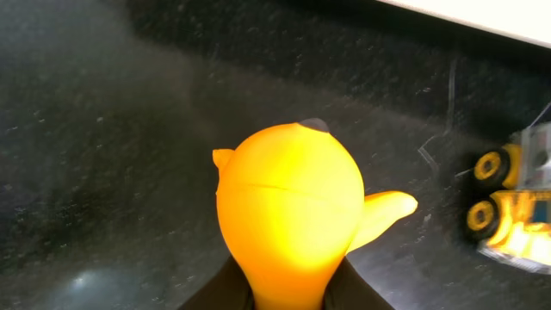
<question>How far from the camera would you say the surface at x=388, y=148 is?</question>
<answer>Estimated at 9.8 in.</answer>
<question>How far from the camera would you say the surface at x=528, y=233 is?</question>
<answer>Estimated at 7.3 in.</answer>
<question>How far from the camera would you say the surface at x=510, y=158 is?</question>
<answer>Estimated at 8.6 in.</answer>
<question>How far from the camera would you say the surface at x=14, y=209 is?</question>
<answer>Estimated at 9.5 in.</answer>
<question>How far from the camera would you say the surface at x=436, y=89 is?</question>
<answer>Estimated at 10.3 in.</answer>
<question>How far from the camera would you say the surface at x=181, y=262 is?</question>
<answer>Estimated at 9.0 in.</answer>
